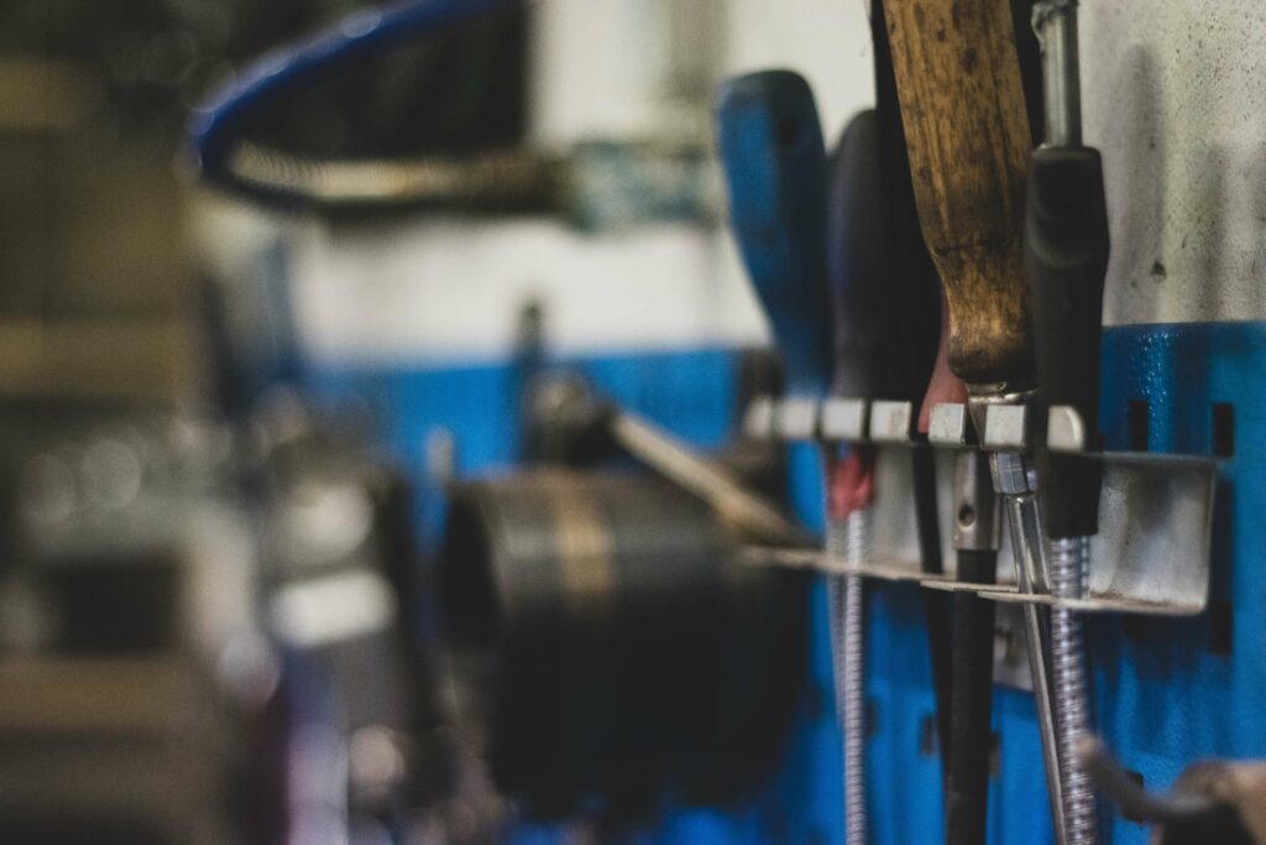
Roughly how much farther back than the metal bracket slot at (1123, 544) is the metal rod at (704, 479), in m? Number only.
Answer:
0.222
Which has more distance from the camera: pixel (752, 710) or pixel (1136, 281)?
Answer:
pixel (752, 710)
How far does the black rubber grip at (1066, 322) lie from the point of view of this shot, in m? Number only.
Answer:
0.617
